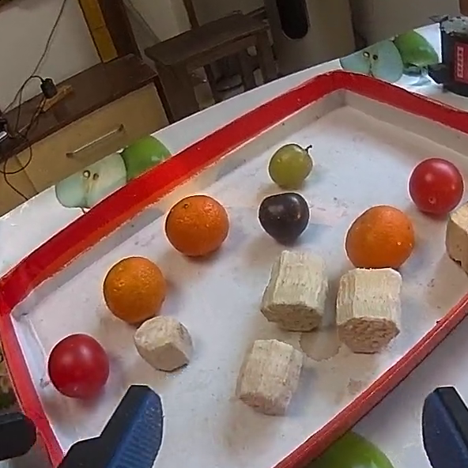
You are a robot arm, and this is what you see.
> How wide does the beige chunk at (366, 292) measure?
Around 27 mm
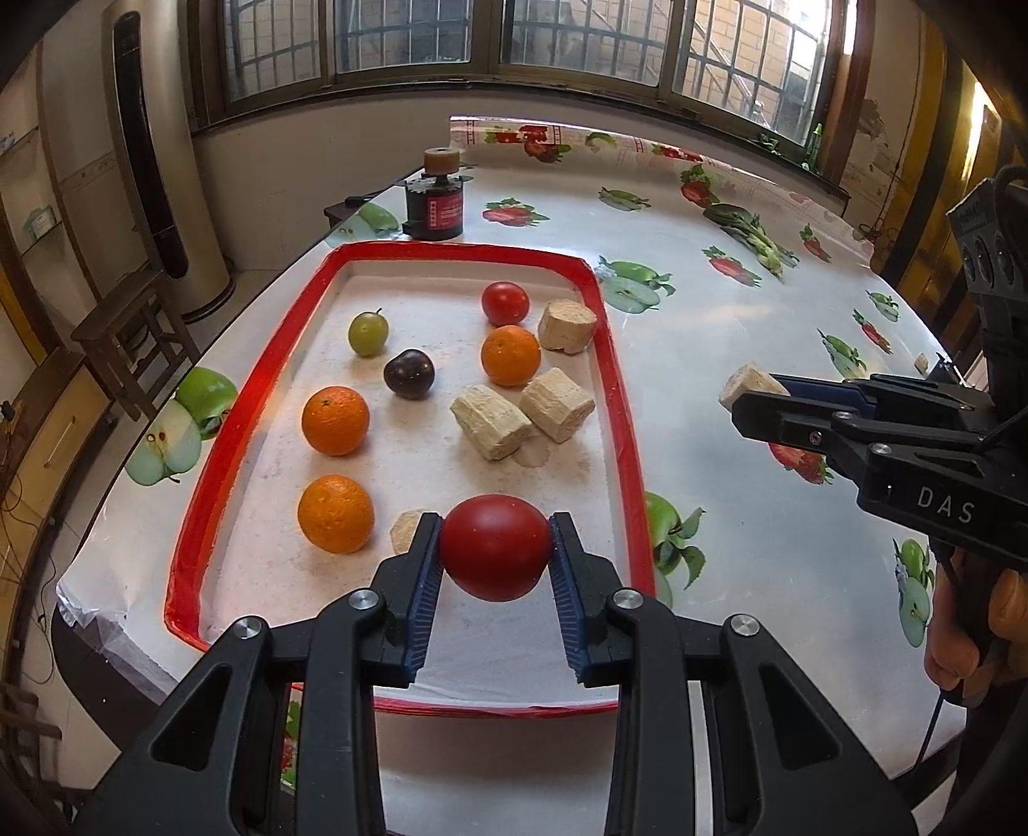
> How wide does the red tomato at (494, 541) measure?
Around 30 mm
